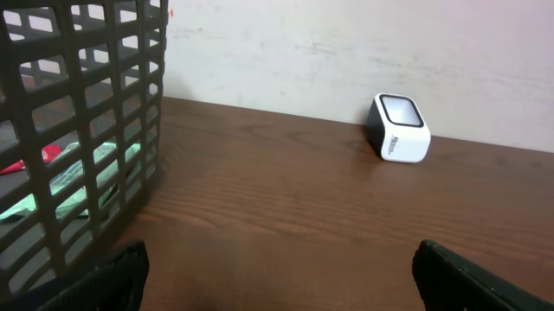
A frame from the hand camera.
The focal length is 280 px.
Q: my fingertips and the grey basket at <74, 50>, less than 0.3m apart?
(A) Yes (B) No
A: A
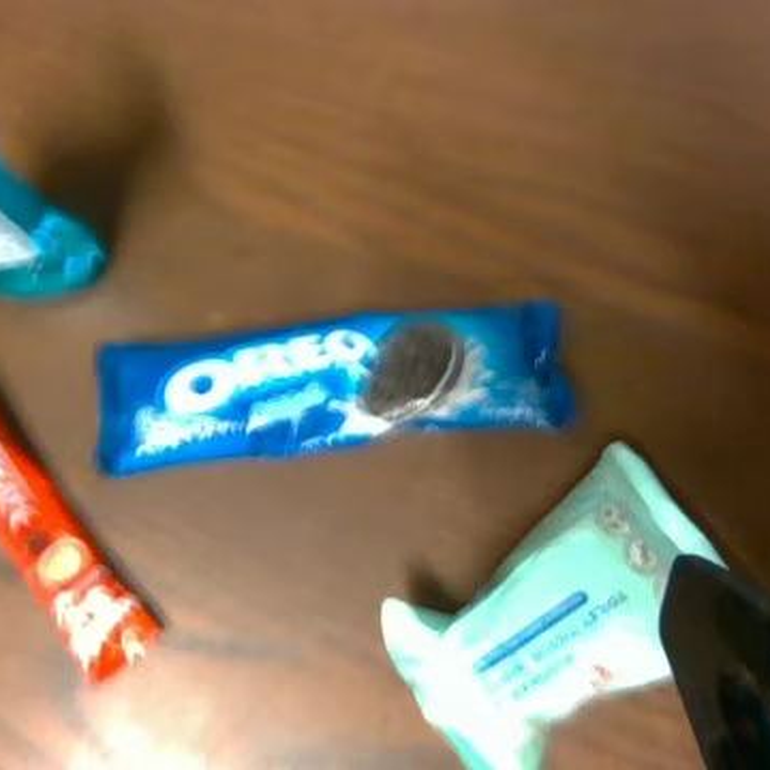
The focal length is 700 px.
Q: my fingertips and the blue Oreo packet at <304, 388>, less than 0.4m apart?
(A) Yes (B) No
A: A
